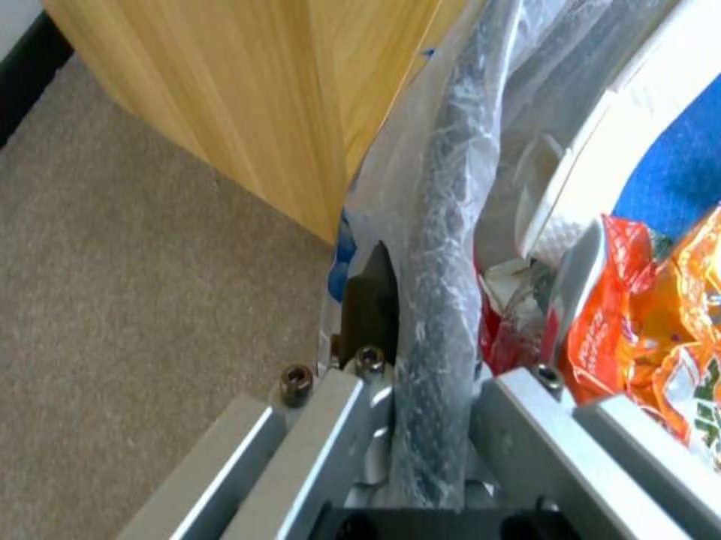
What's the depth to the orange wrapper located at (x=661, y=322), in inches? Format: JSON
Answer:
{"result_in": 4.7}
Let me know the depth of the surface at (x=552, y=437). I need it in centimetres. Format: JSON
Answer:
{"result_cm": 7.2}
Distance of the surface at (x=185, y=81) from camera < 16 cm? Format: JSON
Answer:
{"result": false}
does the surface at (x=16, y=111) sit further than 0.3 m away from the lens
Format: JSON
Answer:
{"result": true}
